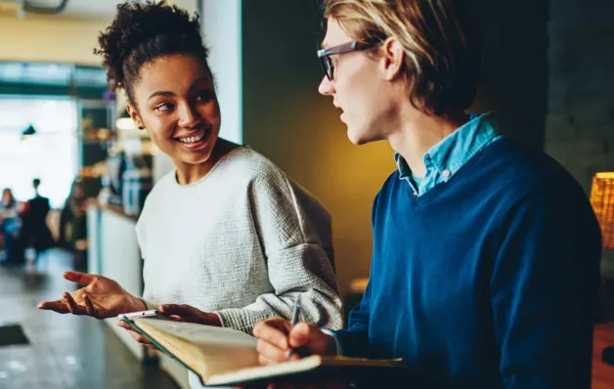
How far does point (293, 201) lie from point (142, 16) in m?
0.61

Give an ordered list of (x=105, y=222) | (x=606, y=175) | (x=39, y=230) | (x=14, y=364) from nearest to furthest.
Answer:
1. (x=606, y=175)
2. (x=14, y=364)
3. (x=105, y=222)
4. (x=39, y=230)

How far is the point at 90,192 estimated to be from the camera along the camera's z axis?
11820 mm

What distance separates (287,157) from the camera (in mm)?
3395

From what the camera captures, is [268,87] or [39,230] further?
[39,230]

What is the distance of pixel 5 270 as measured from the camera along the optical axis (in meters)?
9.84

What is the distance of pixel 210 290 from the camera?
1.47 m

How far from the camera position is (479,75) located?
1.04 meters

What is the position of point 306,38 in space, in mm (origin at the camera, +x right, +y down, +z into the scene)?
(-3, -858, 3367)

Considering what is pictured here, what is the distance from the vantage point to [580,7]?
342 centimetres

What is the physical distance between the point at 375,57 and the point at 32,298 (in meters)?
7.46

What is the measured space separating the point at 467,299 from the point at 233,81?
2636 mm

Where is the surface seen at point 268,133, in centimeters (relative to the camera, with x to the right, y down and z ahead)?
(-21, -33, 334)

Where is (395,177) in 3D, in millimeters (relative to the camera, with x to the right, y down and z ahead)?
(170, -33, 1180)

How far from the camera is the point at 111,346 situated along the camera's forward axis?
531cm

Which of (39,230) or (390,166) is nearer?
(390,166)

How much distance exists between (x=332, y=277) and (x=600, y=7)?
2.58 metres

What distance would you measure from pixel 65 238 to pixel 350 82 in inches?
466

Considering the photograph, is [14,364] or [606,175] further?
[14,364]

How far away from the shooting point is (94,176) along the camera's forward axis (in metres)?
12.3

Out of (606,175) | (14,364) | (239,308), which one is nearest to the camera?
(239,308)

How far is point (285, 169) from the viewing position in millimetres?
3400

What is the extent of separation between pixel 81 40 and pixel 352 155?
833 cm
